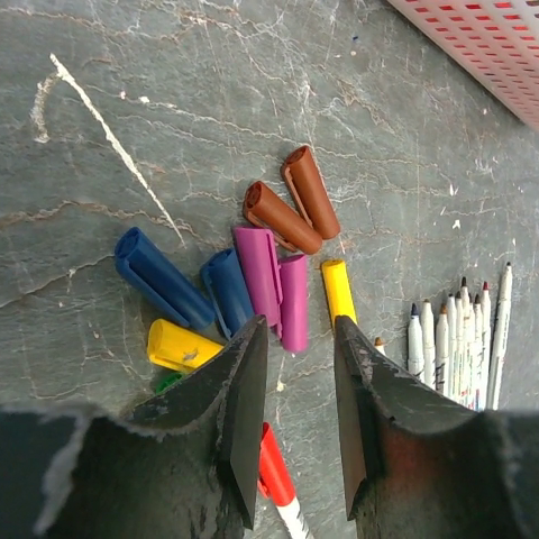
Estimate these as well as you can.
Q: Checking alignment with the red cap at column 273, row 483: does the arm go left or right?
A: Left
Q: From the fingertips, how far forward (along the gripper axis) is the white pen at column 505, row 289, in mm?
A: 135 millimeters
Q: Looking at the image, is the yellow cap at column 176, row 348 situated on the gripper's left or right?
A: Left
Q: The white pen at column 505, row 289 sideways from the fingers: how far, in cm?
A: Right by 16.8 centimeters
